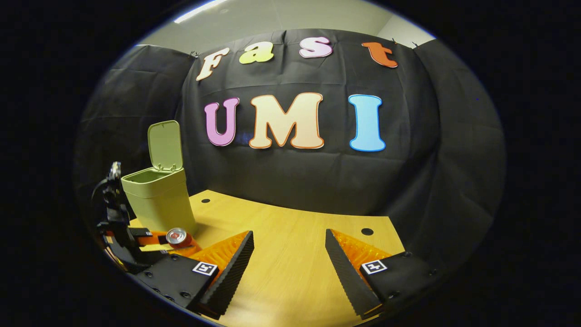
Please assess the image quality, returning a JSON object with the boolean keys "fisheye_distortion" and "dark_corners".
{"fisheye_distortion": true, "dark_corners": true}
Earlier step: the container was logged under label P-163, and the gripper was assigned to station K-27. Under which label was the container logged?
Label P-163.
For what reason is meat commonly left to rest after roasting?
Resting helps the meat retain its juices when it is carved.
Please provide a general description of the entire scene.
A wide-angle view shows a wooden table in front of black fabric, on which colourful letters spell "Fast UMI". A green bin with its lid raised stands towards the left. The two jaws of a gripper, with orange and black parts, extend into the foreground.
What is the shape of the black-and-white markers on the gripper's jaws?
The markers are square.
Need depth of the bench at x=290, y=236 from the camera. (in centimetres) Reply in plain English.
Roughly 51.8 cm.
